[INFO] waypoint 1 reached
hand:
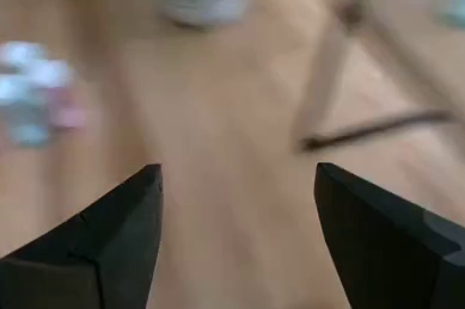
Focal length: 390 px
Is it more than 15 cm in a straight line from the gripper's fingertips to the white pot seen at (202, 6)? yep
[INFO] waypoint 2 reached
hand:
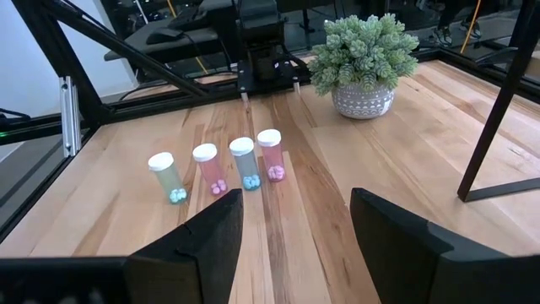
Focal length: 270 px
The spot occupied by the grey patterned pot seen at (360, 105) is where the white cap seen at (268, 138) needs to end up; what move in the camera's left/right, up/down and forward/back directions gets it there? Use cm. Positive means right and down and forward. (+13.0, -5.2, +8.7)
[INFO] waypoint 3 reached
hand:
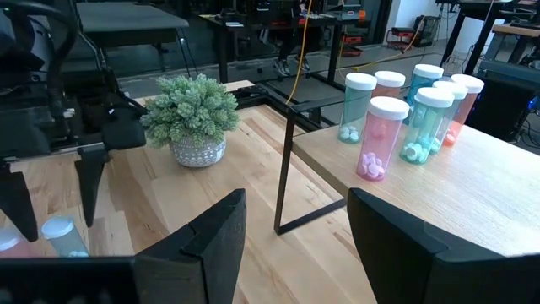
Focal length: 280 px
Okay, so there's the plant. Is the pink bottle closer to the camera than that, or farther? closer
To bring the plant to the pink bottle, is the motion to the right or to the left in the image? right
